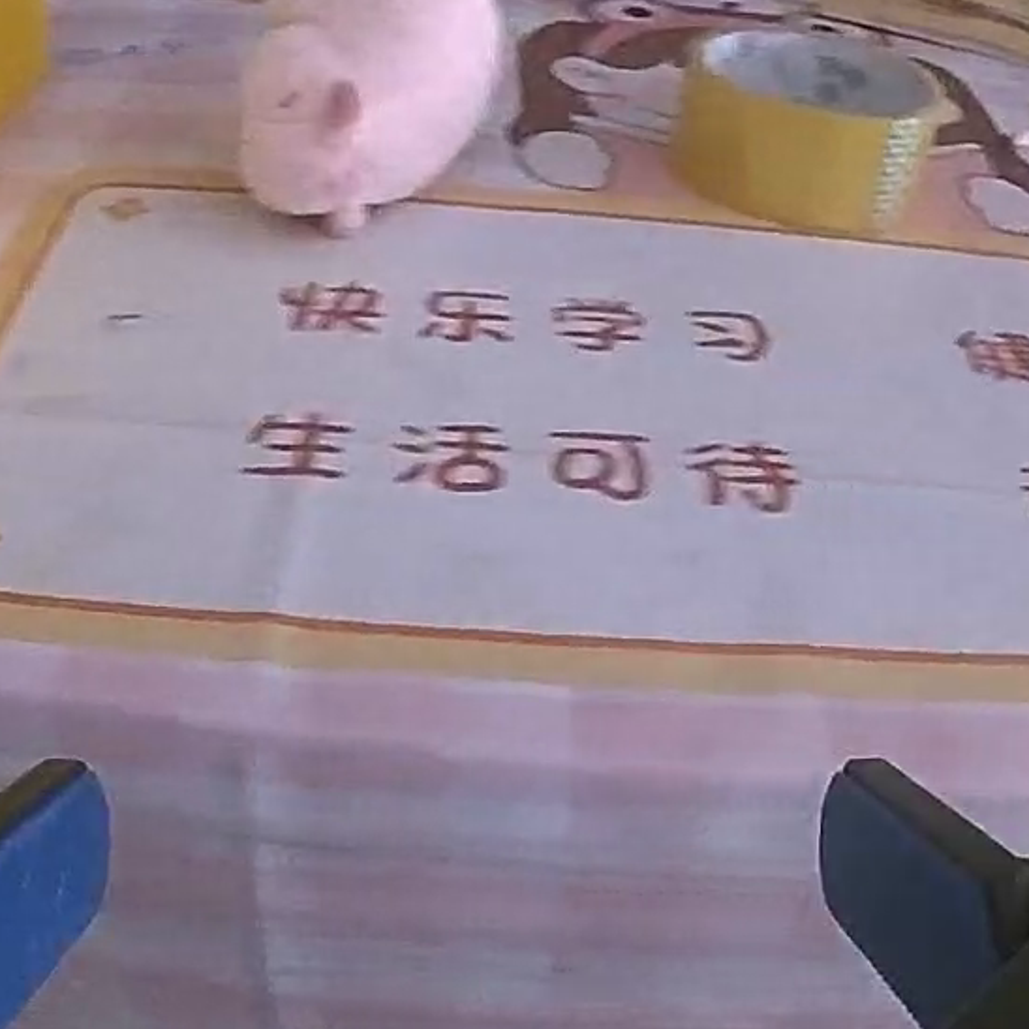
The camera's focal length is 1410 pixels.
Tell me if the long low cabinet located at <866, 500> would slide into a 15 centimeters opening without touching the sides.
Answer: I don't see any long low cabinet in this image.
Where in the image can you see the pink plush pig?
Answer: <367, 92>
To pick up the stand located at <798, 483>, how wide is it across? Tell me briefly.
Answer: I can't tell, because I don't see any stand.
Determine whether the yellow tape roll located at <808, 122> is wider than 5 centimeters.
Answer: yes
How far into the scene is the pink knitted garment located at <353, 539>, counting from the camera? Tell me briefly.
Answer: I can't see the pink knitted garment here.
